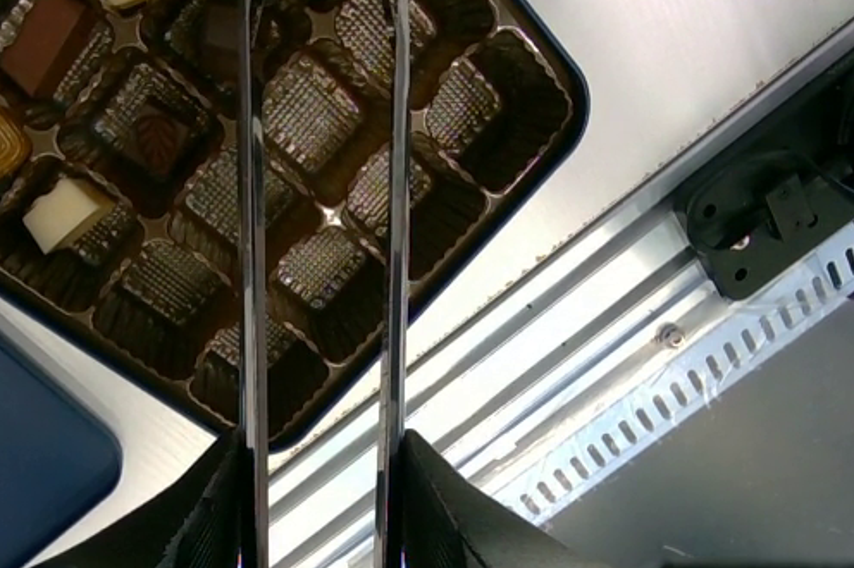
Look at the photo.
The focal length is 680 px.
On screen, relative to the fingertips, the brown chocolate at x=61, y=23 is higher.
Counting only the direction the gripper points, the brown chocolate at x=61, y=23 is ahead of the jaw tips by 15 centimetres.
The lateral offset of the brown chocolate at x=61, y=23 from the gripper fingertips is 9 centimetres to the left.
